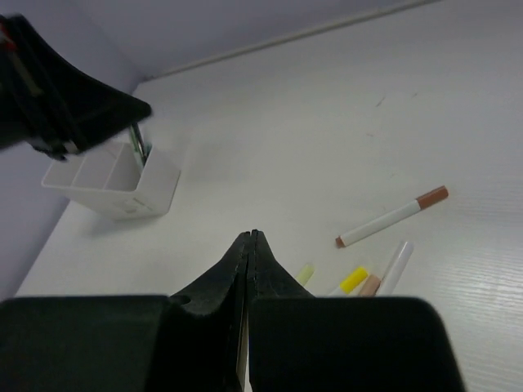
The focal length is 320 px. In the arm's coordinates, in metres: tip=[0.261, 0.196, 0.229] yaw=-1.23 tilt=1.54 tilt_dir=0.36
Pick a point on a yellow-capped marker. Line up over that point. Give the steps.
Yellow-capped marker: at (360, 273)
Where the gripper would land: (367, 339)
Offset right in the picture ≈ 0.007 m (measured parallel to the ground, though from here the point appears left of the landing spot)
Offset up in the picture ≈ 0.059 m
Picture right, in the arm's axes = (cos(yaw), sin(yaw)) = (cos(-1.23), sin(-1.23)) = (0.334, -0.942)
Picture up, in the arm's axes = (-sin(yaw), cos(yaw)) = (0.942, 0.334)
Move = offset right * picture right + offset up * picture up = 0.007 * (0.334, -0.942) + 0.059 * (0.942, 0.334) = (0.058, 0.013) m
Goal = tip + move = (0.261, 0.196) + (0.058, 0.013) = (0.319, 0.209) m
Length of the move = sqrt(0.058^2 + 0.013^2) = 0.059 m
Lined up already (within 0.02 m)? 0.059 >= 0.02, so no
